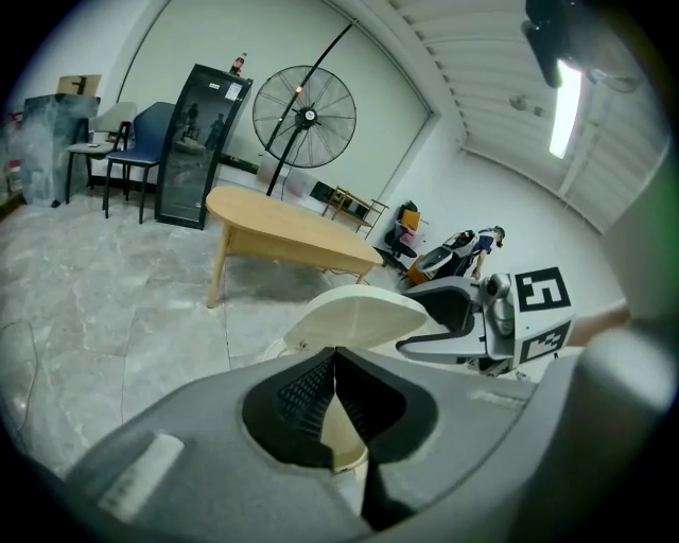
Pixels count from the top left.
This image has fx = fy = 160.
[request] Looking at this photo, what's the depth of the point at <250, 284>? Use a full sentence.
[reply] The distance between the lens and the point at <250, 284> is 88.4 cm.
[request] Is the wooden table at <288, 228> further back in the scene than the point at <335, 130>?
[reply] No
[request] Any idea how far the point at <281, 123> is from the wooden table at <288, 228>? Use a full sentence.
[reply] A string stretched from the point at <281, 123> to the wooden table at <288, 228> would measure 97.0 cm.
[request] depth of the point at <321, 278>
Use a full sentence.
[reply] Along the camera's viewing axis, the point at <321, 278> is 134.9 cm out.
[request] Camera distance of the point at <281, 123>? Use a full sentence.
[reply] Along the camera's viewing axis, the point at <281, 123> is 90.0 cm out.
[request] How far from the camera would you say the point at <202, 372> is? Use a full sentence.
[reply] Seen from the camera, the point at <202, 372> lies at a depth of 41.3 cm.
